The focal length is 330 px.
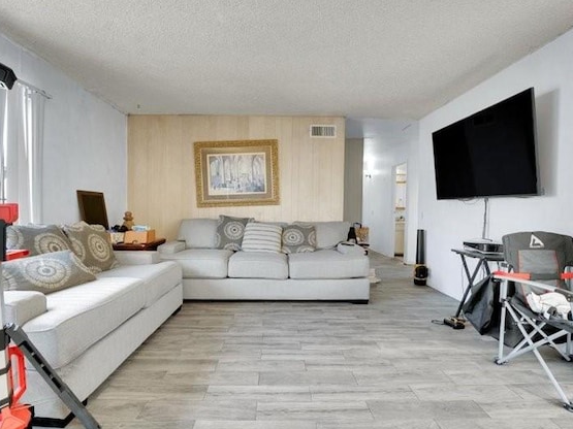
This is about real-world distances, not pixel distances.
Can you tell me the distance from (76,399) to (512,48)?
3.67m

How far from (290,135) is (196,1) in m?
2.64

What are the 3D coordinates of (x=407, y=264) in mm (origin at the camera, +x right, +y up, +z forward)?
(2233, -933, 6128)

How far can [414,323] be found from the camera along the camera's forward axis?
301 cm

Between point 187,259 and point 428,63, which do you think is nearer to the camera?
point 428,63

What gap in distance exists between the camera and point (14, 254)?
3.93ft

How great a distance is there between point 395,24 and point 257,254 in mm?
2576

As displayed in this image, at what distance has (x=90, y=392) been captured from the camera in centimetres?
167

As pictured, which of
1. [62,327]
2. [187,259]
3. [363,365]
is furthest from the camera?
[187,259]

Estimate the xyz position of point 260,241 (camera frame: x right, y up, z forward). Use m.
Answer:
(-0.32, -0.34, 4.01)

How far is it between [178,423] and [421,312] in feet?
8.47

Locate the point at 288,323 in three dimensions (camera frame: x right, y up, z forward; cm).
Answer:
(1, -99, 296)

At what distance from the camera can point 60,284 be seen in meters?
2.03

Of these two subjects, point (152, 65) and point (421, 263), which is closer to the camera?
point (152, 65)

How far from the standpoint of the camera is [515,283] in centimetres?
228

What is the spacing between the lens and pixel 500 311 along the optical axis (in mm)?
2507

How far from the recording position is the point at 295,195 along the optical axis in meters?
4.63

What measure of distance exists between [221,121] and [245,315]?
2.73 metres

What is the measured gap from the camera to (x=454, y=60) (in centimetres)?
286

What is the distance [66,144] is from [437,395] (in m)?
3.75

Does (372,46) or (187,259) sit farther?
(187,259)

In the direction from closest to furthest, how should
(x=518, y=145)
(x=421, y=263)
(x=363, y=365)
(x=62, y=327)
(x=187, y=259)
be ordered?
1. (x=62, y=327)
2. (x=363, y=365)
3. (x=518, y=145)
4. (x=187, y=259)
5. (x=421, y=263)

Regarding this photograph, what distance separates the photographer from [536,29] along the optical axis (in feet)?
7.83
